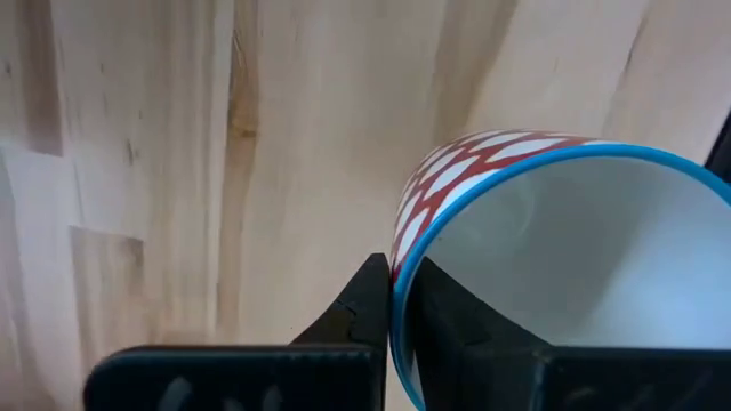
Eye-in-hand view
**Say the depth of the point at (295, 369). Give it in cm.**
3.4 cm.

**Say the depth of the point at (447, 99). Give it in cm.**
16.8 cm.

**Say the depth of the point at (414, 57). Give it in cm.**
16.4 cm.

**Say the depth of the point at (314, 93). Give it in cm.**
17.3 cm.

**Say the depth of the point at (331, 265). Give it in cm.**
20.0 cm.

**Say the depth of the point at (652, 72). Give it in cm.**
15.7 cm.

